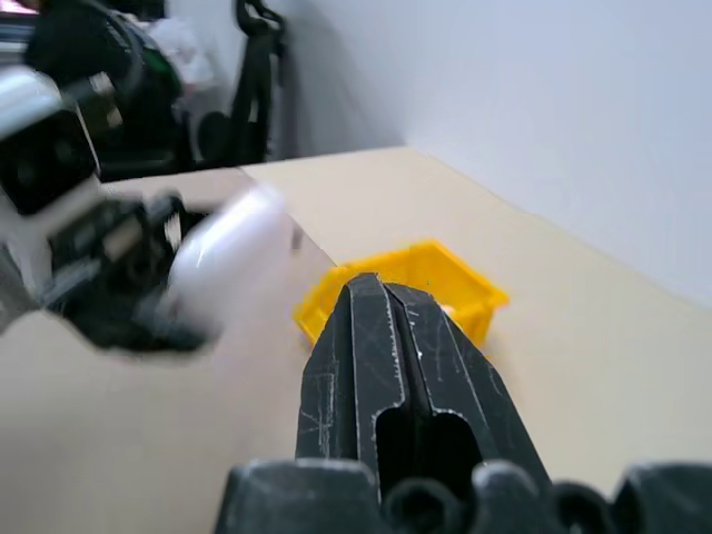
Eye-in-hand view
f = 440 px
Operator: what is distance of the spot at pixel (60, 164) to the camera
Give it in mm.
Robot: The spot at pixel (60, 164) is at a depth of 177 millimeters.
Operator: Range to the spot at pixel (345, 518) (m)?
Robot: In this image, the depth of the spot at pixel (345, 518) is roughly 0.044 meters.
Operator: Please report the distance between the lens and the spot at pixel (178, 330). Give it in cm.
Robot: The distance from the camera to the spot at pixel (178, 330) is 15.8 centimeters.
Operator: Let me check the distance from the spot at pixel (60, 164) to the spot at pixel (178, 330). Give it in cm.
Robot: The actual distance between the spot at pixel (60, 164) and the spot at pixel (178, 330) is close to 8.8 centimeters.
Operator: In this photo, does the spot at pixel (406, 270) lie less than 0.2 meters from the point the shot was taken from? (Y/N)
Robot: N
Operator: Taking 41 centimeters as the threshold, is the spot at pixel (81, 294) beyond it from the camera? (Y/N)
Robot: N
